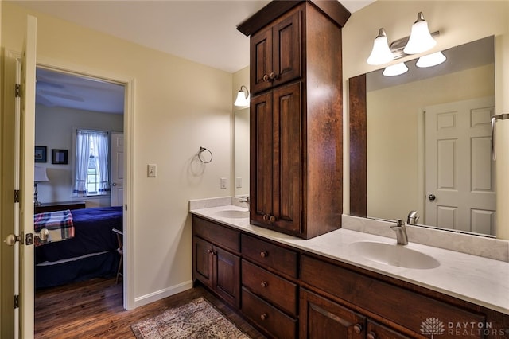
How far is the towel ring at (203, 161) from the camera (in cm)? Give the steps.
Endpoints: (205, 147), (205, 163)
Real size ≈ 17.7 cm
Size in pixels = 163 − 147 = 16 px
Focal length ≈ 240 px
Distance = focal length × real size / size in pixels = 240 × 17.7 / 16 = 265.5 cm
